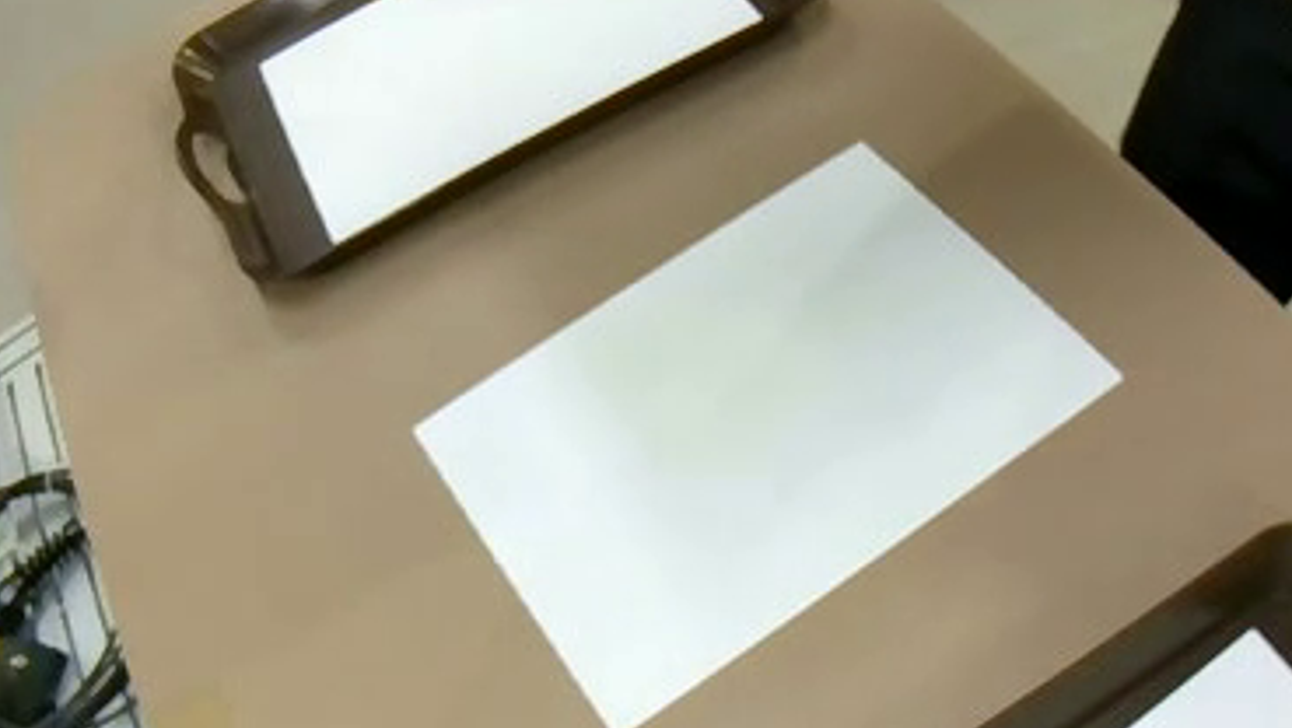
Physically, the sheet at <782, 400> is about 29.2 cm in length.
